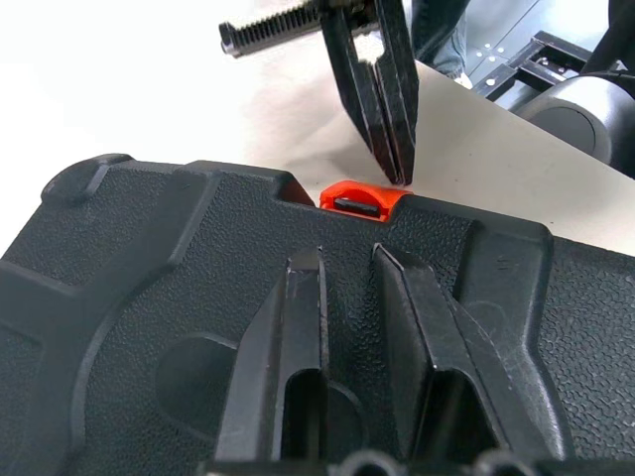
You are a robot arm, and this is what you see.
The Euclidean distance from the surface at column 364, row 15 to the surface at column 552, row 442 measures 138mm.
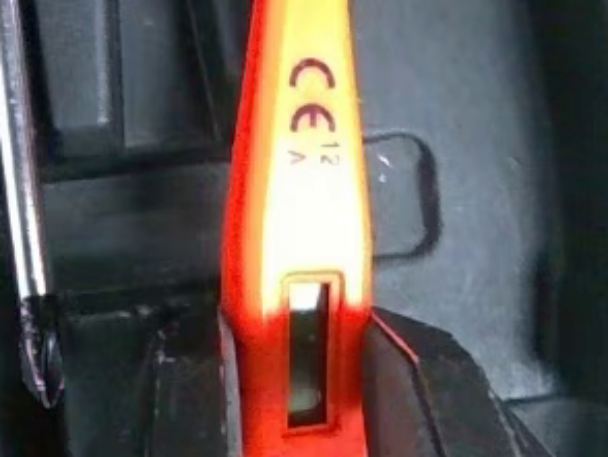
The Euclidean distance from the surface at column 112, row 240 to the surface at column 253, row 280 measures 33mm.
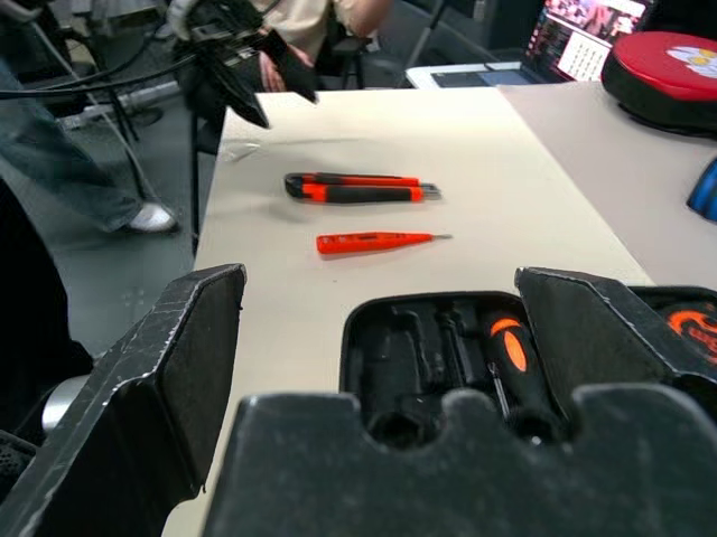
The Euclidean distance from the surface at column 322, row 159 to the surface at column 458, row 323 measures 270mm.
